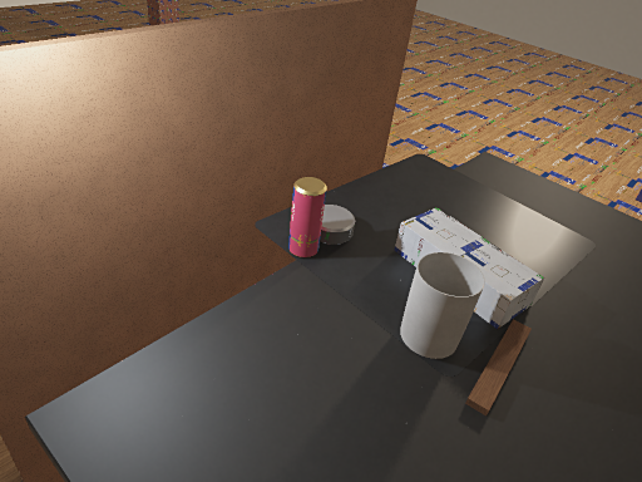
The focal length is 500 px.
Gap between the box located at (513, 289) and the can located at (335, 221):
0.08m
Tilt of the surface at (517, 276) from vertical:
90 deg
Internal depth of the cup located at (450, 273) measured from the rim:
0.12m
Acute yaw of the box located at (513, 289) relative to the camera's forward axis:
43 deg
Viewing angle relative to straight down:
53 deg
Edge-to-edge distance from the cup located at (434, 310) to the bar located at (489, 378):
0.05m
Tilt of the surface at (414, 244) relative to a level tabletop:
90 deg
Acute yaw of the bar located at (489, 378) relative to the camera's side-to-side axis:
54 deg
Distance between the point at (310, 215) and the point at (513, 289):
0.33m
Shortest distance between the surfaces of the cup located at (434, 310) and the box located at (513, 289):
0.06m
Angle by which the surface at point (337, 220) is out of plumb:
90 deg
